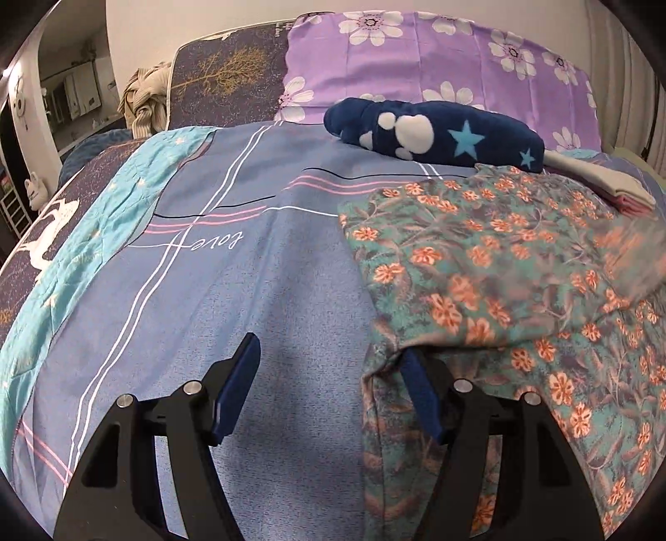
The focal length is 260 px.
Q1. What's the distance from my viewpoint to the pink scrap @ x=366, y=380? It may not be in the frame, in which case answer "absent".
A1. absent

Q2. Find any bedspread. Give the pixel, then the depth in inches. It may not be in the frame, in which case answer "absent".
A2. x=258, y=292, 6.2 in

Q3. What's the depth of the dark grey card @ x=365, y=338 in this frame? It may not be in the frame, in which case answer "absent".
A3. absent

